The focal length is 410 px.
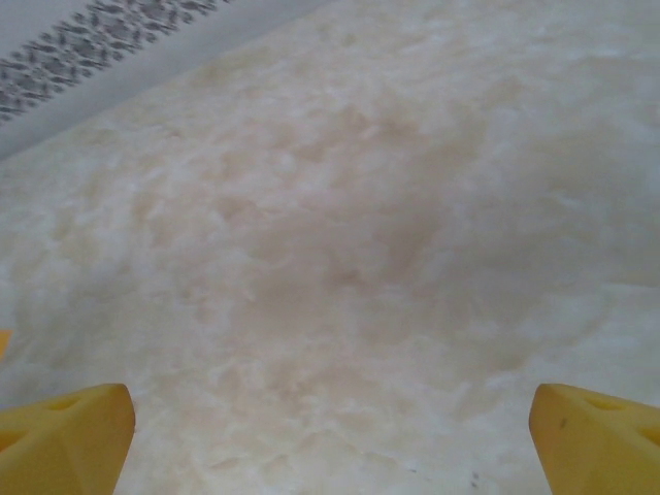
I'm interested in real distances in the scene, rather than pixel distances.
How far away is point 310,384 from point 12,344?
1.195 feet

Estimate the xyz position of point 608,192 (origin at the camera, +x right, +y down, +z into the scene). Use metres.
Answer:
(0.167, -0.036, 0.241)

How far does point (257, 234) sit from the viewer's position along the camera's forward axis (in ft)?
1.139

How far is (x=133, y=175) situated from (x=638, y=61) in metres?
0.484

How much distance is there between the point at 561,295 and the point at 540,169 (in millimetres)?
87

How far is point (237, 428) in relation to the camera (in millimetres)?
276

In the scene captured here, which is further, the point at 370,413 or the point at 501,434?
the point at 370,413

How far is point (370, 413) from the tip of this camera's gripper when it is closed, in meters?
0.164

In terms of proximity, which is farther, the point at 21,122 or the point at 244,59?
the point at 21,122

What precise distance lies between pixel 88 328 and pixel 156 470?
170 mm

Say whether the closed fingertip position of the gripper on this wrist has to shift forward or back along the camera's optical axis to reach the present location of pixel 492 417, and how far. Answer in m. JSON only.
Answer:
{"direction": "forward", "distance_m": 0.123}

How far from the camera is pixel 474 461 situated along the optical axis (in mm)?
211

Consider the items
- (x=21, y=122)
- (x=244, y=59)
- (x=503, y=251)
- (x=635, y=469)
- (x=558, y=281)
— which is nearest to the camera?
(x=635, y=469)

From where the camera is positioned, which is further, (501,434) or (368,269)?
(368,269)

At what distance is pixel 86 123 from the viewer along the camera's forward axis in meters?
0.593

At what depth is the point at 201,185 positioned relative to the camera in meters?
0.410

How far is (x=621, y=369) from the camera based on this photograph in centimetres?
20.1

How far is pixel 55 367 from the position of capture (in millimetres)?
384

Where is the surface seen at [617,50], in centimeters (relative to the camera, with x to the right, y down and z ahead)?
(20.0, -14.1, 27.9)

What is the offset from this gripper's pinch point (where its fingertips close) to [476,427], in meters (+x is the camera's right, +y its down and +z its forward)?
(0.078, 0.059, 0.124)

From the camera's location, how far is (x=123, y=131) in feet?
1.742

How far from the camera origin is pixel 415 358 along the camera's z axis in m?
0.247

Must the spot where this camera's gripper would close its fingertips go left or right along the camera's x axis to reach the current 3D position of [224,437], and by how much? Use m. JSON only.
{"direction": "left", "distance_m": 0.073}

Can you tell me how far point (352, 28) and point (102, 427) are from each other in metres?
0.434

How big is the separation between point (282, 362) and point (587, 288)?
19.5 centimetres

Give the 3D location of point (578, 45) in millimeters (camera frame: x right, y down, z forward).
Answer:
(182, -151, 294)

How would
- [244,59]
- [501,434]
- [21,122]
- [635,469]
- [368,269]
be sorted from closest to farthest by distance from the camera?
[635,469] → [501,434] → [368,269] → [244,59] → [21,122]
